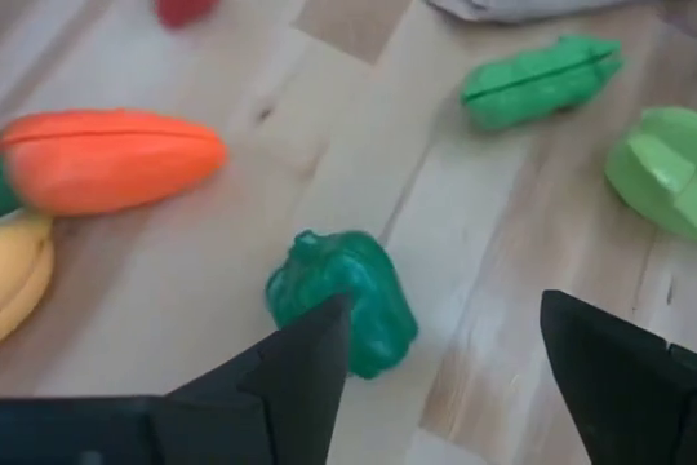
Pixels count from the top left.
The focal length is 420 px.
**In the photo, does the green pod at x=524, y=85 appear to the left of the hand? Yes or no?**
No.

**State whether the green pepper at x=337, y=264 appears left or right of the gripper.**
Left.

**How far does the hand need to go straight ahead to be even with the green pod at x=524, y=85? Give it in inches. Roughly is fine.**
4 inches.

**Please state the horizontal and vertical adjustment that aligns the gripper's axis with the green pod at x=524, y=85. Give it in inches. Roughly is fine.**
Right by 2 inches and up by 2 inches.

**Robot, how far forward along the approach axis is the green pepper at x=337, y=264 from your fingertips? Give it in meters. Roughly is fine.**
0.03 meters.

